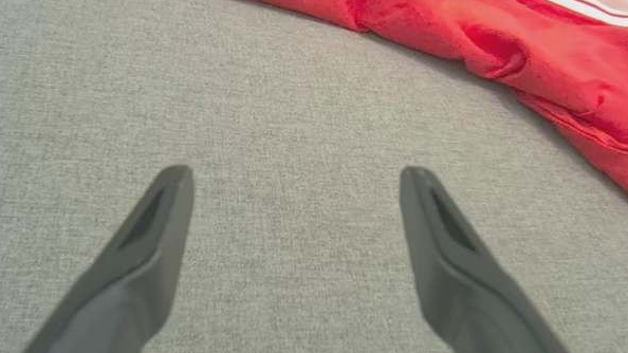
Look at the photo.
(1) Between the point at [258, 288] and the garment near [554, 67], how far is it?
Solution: 21.7 centimetres
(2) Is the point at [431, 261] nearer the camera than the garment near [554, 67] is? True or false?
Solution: true
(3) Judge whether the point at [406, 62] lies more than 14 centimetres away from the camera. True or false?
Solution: true
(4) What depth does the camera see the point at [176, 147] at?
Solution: 21.8 centimetres
